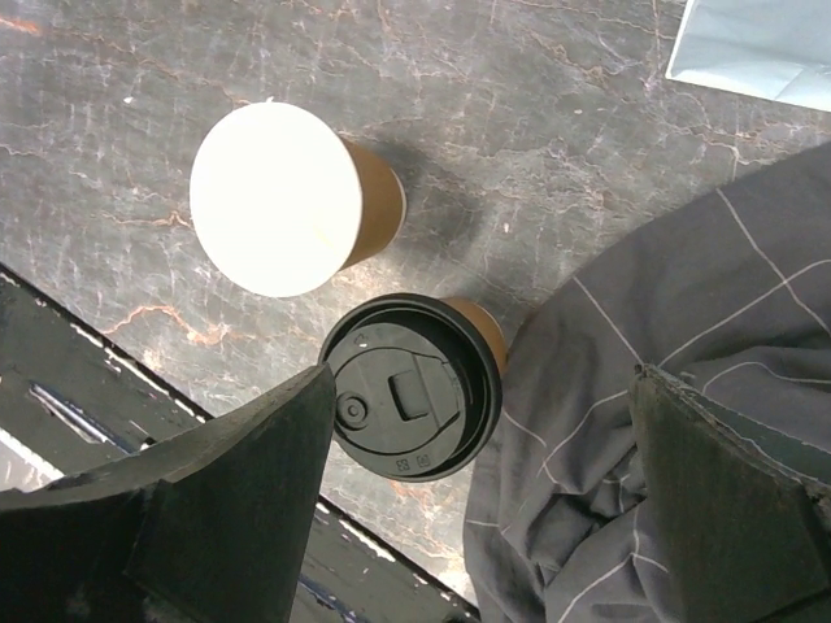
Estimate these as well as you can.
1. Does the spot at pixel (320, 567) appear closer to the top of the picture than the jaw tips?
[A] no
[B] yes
A
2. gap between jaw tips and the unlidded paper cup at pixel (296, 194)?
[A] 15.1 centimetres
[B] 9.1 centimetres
A
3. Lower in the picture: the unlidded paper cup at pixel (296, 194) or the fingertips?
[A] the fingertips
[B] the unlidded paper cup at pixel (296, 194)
A
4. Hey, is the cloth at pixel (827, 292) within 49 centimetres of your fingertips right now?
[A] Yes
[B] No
A
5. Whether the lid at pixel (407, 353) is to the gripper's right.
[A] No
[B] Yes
A
